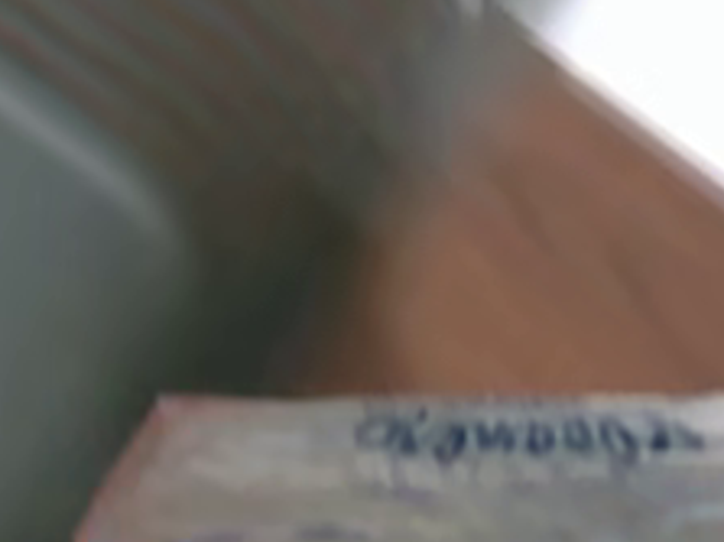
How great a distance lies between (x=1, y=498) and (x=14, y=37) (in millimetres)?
199

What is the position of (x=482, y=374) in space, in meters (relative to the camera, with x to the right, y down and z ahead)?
(0.061, 0.053, 0.528)

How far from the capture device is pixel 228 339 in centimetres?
45.8

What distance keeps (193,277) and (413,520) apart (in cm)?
41.1

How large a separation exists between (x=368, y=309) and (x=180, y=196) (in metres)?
0.107

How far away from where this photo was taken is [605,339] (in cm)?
56.7

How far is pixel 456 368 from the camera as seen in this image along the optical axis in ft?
1.719

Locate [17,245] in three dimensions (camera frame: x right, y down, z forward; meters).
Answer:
(-0.137, -0.010, 0.441)

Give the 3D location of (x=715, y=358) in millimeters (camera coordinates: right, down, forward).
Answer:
(205, 51, 591)

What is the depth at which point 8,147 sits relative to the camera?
458mm

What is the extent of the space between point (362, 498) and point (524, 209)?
53.4 centimetres

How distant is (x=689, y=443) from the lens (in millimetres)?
69

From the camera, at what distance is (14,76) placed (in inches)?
18.56

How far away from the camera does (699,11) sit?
1.942 feet

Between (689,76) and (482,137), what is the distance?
137 mm

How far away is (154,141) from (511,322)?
20.0 centimetres

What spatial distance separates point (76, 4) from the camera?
472 millimetres

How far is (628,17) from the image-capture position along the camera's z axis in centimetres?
61.6
